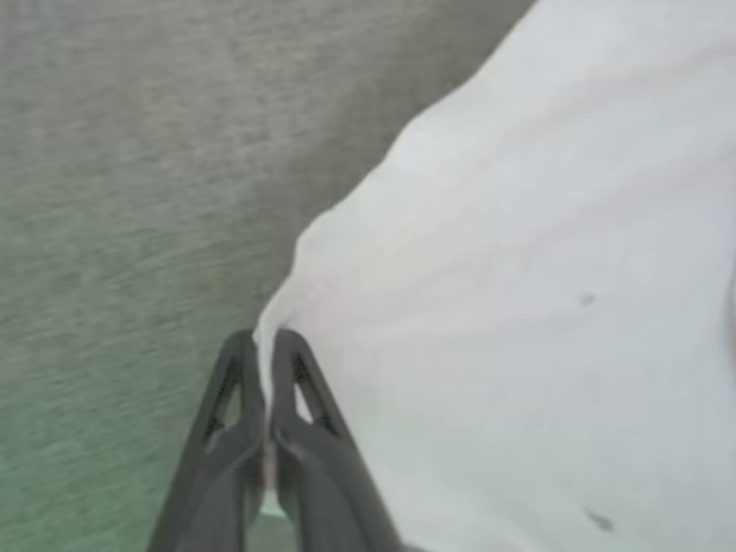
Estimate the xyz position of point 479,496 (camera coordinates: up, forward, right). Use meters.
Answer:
(-0.042, 0.117, 0.021)

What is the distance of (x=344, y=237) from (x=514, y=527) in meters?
0.065

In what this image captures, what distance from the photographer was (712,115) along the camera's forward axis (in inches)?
5.27

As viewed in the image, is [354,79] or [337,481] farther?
[354,79]

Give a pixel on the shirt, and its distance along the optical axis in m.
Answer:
[580,322], 0.125 m

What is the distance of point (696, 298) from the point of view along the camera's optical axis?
13.4 cm

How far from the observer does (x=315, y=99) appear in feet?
0.384

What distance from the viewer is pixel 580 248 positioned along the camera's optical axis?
0.409 feet

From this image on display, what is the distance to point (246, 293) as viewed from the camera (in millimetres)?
112

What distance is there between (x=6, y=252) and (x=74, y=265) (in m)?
0.012

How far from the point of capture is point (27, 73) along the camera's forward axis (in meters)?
0.101

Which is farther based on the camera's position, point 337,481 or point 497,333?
point 497,333

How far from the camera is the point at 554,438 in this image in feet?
0.401

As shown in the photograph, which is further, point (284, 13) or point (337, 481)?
point (284, 13)

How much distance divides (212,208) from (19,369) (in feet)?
0.151

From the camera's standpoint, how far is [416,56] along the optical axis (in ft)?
0.406

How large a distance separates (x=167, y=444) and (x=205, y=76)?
0.232ft

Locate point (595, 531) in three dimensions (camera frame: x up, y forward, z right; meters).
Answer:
(-0.050, 0.126, 0.044)
